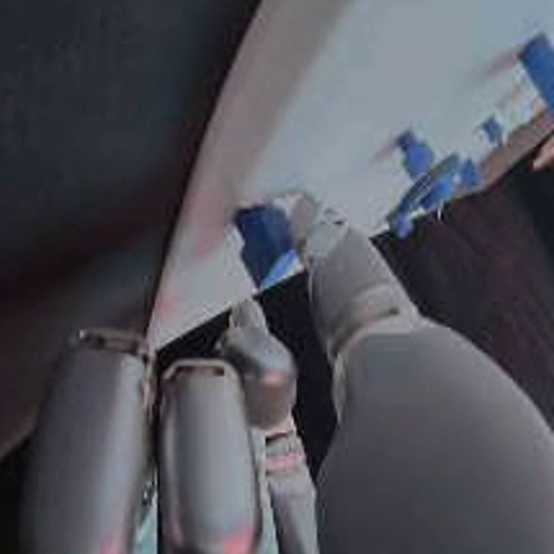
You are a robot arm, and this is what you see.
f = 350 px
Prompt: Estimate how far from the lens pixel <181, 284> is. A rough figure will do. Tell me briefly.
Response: Along the camera's viewing axis, pixel <181, 284> is 15 cm out.

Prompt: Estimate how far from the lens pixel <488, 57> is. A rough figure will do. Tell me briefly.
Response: Along the camera's viewing axis, pixel <488, 57> is 11 cm out.

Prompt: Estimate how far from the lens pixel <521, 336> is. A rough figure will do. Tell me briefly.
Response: Along the camera's viewing axis, pixel <521, 336> is 127 cm out.

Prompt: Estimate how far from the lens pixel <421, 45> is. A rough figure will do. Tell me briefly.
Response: Along the camera's viewing axis, pixel <421, 45> is 8 cm out.

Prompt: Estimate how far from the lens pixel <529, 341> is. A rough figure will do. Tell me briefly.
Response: Along the camera's viewing axis, pixel <529, 341> is 131 cm out.

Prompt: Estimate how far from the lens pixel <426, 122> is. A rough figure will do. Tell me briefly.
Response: Along the camera's viewing axis, pixel <426, 122> is 14 cm out.

